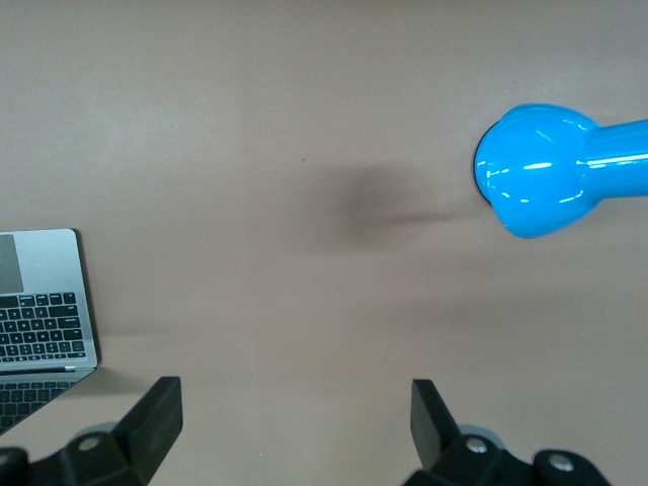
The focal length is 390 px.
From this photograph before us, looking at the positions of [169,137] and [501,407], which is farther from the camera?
[501,407]

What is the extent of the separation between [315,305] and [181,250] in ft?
0.686

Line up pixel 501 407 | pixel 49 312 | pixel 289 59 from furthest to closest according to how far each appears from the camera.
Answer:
pixel 501 407
pixel 49 312
pixel 289 59

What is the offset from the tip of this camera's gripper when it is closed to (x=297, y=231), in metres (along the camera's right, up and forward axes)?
(-0.031, 0.079, 0.399)

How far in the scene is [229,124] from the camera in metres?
0.535

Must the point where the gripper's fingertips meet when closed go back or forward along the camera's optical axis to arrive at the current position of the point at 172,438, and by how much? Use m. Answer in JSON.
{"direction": "back", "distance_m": 0.022}

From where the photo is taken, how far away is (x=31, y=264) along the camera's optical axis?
0.549 meters

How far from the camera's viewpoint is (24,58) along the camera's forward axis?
0.513 meters

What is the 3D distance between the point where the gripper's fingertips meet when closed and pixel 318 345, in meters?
0.439

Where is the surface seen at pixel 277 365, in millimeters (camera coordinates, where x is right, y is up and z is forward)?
(-74, -183, 596)

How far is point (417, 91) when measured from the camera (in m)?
0.535

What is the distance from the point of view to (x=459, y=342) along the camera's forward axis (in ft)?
1.967

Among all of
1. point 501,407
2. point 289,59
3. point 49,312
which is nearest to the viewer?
point 289,59

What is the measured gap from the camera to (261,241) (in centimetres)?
56.4

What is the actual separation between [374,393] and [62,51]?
653 millimetres

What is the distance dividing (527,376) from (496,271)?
180 millimetres

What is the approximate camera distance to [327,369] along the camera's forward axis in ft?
1.968

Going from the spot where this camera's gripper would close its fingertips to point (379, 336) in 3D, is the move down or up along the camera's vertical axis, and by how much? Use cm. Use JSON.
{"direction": "down", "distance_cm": 8.0}

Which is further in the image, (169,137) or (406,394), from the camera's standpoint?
(406,394)

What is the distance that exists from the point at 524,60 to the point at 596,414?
56.2 cm

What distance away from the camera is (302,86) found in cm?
53.0

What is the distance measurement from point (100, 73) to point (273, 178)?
0.267 meters

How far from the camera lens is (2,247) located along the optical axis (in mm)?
545

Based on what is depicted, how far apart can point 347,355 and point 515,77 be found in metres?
0.465

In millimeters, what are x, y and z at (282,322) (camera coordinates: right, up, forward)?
(-65, -116, 585)

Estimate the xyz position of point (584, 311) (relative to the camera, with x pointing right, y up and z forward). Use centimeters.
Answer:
(39.7, -10.3, 59.8)
